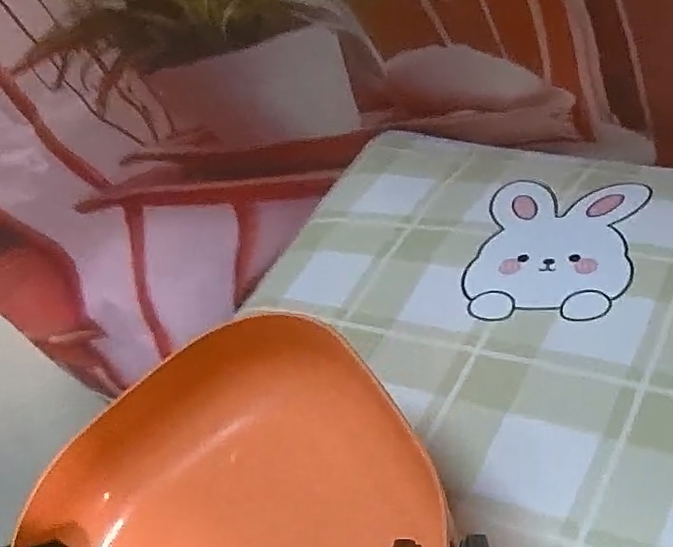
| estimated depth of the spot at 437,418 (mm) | 259 |
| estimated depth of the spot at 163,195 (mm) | 566 |
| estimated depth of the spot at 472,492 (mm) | 230 |
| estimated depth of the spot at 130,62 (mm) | 439 |
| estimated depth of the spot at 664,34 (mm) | 286 |
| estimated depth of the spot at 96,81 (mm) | 463 |
